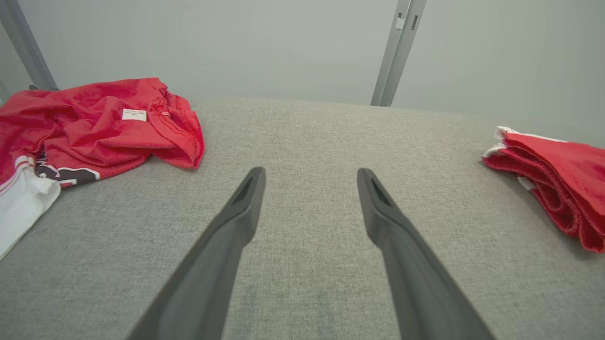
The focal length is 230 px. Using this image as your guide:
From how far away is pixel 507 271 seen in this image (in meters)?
0.176

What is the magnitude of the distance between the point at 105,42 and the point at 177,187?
0.663 metres

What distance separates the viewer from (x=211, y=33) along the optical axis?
1.970ft

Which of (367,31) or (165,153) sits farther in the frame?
(367,31)

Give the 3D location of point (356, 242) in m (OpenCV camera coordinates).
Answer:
(0.044, 0.064, 0.185)

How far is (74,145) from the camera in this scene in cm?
21.6

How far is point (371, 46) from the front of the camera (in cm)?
63.4

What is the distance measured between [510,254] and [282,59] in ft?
2.076

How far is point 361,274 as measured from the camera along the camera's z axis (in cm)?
16.7

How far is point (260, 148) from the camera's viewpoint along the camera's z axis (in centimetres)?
26.9

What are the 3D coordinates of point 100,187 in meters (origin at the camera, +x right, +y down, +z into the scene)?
(-0.185, 0.022, 0.207)

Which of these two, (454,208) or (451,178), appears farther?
(451,178)

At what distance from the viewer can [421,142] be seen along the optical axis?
1.031 feet

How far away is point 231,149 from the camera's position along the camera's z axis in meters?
0.263

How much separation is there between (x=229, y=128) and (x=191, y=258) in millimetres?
257

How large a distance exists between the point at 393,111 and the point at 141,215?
0.399 meters

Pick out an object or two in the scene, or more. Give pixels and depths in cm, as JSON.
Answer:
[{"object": "grey table", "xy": [307, 127], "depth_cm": 31.7}, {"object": "garment", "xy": [90, 127], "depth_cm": 24.0}]
